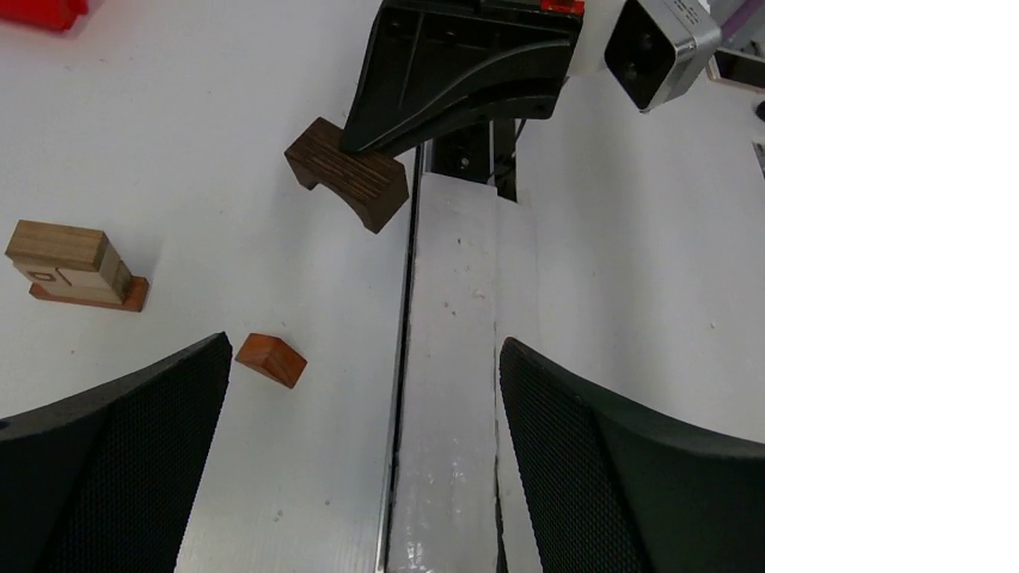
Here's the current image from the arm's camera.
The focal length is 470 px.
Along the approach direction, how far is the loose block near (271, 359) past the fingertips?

12.6 cm

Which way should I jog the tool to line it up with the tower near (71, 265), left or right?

left

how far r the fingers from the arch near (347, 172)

11.8 cm

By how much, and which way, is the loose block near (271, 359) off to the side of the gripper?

8.9 cm to the left

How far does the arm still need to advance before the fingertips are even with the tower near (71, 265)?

14.9 cm

